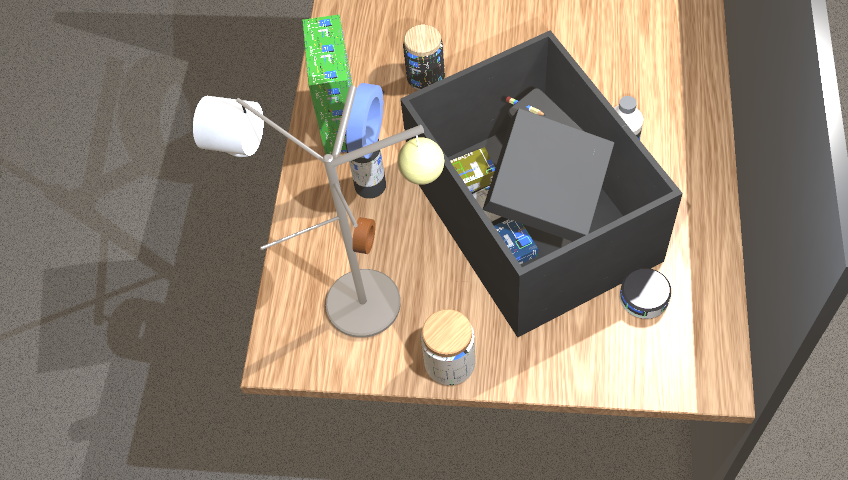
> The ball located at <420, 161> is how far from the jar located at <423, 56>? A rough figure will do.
59 cm.
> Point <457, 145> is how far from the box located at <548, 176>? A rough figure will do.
31 cm.
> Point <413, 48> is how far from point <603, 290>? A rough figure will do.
58 cm.
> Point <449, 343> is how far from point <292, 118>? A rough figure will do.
65 cm.
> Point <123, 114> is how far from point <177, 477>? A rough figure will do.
107 cm.
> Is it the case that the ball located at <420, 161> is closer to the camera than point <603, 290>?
Yes.
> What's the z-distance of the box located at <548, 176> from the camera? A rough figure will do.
171 cm.
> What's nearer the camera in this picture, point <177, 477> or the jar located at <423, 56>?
The jar located at <423, 56>.
